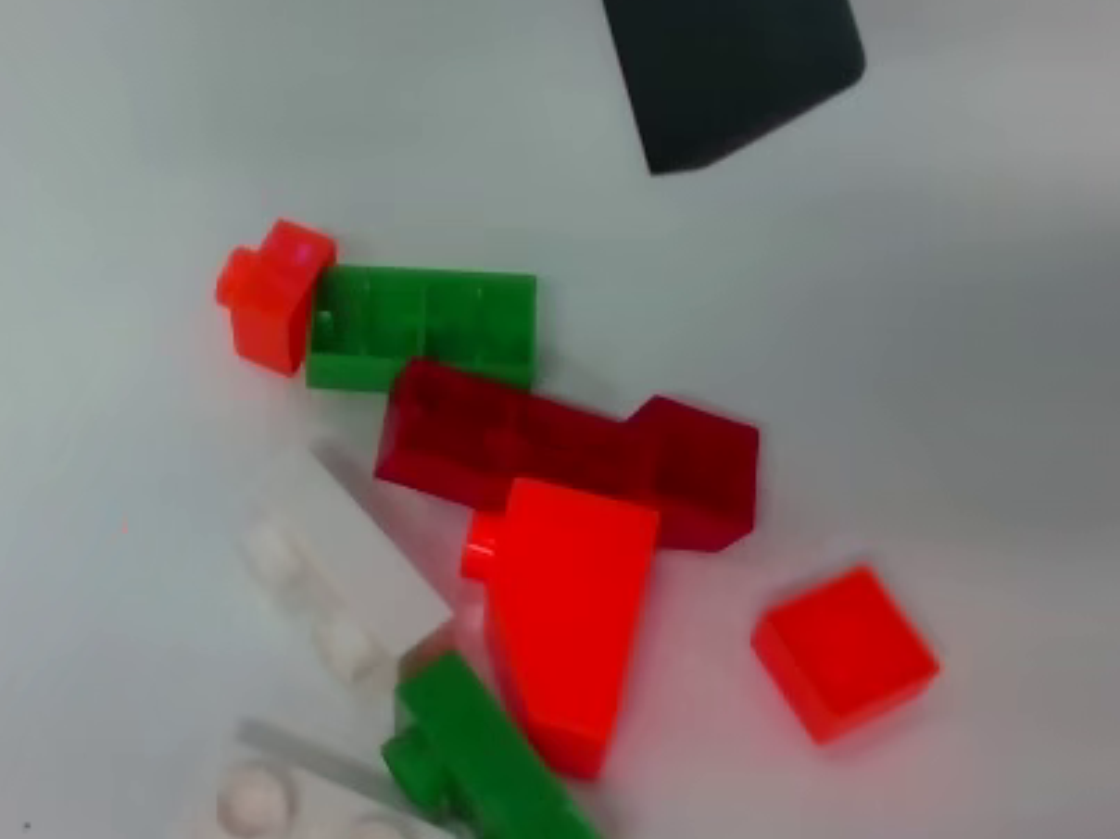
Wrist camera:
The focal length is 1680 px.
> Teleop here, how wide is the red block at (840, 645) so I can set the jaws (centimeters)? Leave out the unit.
1.7
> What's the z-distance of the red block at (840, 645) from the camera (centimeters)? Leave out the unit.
20.6
